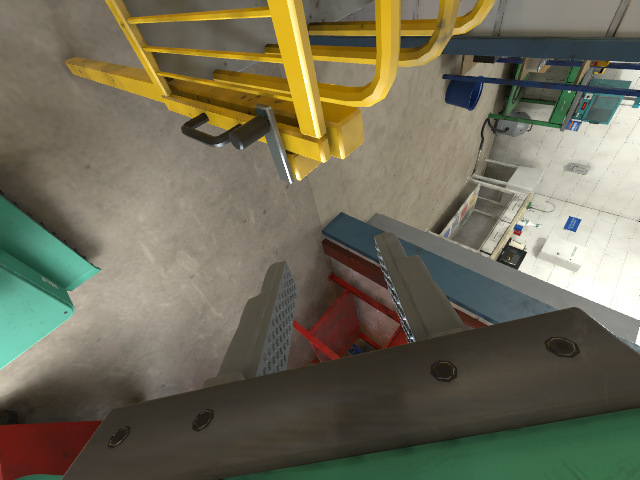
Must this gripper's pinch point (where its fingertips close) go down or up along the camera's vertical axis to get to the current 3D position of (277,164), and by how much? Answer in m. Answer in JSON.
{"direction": "up", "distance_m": 0.094}

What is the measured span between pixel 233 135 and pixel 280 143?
1.93 inches

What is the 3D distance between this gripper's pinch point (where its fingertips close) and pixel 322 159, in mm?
142

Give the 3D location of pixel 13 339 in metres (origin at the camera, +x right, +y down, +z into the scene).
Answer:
(-0.830, 0.269, 0.769)

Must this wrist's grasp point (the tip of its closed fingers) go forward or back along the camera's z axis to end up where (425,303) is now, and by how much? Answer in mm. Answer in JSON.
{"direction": "back", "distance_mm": 64}

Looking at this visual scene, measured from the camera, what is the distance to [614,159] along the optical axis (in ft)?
12.74

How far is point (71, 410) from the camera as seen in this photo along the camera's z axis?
122.2 cm

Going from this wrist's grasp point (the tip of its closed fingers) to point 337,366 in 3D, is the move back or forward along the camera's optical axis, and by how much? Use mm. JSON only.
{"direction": "back", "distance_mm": 90}

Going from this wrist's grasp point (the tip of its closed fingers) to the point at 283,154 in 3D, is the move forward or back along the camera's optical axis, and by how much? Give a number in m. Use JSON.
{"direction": "forward", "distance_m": 0.137}

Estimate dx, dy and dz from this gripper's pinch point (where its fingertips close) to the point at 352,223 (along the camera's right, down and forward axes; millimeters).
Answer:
(228, -132, 1905)

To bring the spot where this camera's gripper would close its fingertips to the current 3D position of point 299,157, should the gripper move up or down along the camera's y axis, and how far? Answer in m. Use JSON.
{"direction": "up", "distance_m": 0.100}

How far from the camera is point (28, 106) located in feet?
2.56

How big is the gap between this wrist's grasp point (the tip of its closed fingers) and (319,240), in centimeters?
195.6

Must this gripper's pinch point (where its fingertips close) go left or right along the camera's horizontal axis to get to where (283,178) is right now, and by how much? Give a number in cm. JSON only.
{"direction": "left", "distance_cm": 4.8}

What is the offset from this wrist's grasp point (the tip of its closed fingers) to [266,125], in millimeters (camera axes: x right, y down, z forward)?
(-57, -118, 110)

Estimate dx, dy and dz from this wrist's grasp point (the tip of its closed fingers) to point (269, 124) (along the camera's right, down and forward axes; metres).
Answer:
(-0.055, -0.120, 0.113)

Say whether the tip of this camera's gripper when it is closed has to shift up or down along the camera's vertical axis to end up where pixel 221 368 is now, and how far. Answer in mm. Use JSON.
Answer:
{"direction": "down", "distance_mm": 29}

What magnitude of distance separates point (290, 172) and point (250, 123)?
0.222 feet

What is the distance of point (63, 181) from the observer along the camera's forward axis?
35.31 inches
